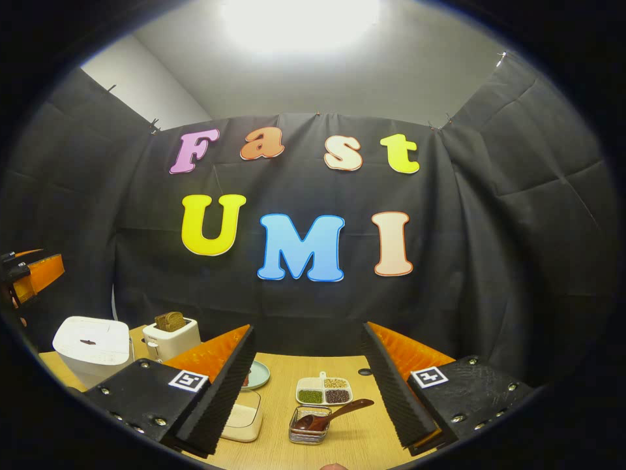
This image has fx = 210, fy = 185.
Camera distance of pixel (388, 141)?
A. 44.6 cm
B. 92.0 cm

B. 92.0 cm

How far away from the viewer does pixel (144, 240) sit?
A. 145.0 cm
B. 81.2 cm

B. 81.2 cm

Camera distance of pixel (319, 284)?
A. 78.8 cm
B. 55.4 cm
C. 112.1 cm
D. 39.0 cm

A. 78.8 cm

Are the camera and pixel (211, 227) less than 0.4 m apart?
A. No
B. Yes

A. No

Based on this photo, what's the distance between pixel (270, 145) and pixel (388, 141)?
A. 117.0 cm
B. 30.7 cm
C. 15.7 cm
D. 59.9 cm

D. 59.9 cm

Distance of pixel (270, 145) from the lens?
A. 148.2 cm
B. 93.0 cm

B. 93.0 cm

